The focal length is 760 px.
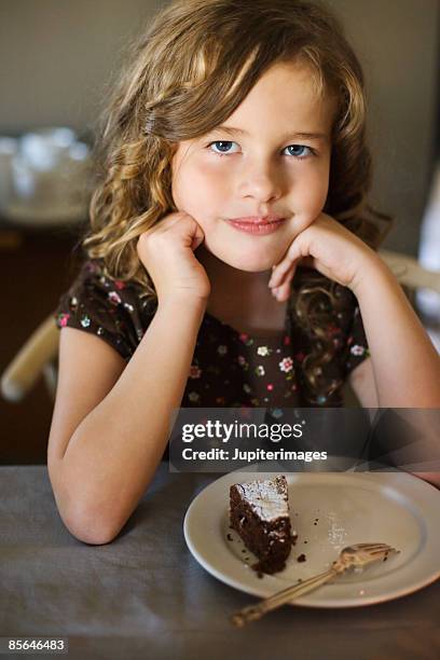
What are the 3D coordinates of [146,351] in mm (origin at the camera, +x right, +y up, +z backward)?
(-60, -17, -613)

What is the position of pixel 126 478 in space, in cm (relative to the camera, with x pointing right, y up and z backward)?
(-7, -11, -55)

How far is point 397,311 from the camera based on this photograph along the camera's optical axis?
681 millimetres

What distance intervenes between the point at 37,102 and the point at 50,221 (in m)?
0.47

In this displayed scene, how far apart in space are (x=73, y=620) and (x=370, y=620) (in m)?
0.17

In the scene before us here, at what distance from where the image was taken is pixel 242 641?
42 cm

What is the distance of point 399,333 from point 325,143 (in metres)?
0.18

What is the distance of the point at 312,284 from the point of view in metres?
0.79

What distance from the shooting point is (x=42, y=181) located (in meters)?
1.98

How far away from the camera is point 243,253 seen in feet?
2.25

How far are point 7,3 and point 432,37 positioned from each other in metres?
1.21

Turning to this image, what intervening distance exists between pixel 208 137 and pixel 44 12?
1790 mm

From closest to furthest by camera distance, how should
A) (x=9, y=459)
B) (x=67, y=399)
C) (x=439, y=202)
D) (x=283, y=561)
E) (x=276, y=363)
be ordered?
(x=283, y=561), (x=67, y=399), (x=276, y=363), (x=9, y=459), (x=439, y=202)

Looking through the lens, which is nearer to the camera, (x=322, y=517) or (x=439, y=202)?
(x=322, y=517)

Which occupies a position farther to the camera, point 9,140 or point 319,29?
point 9,140

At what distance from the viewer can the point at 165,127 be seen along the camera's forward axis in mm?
664

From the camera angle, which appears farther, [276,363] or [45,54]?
[45,54]

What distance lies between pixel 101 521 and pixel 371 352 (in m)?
0.30

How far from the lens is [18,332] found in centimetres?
166

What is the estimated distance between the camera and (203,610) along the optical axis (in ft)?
1.46

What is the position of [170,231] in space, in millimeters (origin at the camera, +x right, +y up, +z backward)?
(-45, 90, -690)

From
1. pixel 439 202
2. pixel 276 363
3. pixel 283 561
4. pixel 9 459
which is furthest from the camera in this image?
pixel 439 202

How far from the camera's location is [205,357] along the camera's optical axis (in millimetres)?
787
